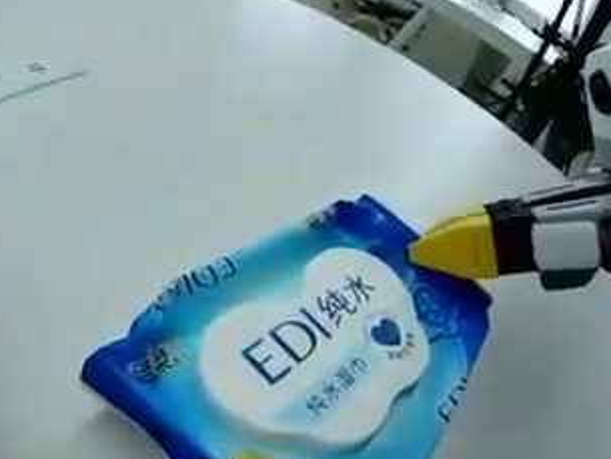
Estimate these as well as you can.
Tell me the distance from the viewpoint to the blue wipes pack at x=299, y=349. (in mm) 155mm.
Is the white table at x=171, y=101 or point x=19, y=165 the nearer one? Point x=19, y=165.
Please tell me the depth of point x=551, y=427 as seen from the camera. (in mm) 217mm.
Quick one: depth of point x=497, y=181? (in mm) 404mm.
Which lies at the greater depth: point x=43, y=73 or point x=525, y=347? Point x=43, y=73.
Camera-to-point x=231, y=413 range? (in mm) 129mm.
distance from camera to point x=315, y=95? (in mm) 395mm.
